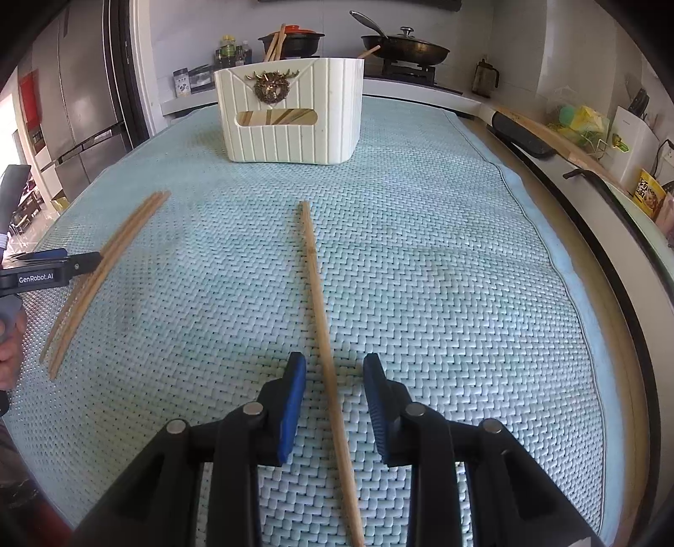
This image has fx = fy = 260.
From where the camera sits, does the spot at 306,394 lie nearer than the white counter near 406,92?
yes
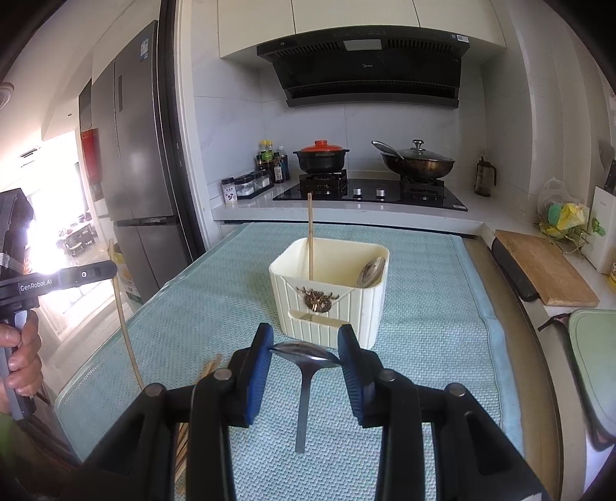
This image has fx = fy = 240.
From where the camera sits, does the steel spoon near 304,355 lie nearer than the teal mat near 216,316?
yes
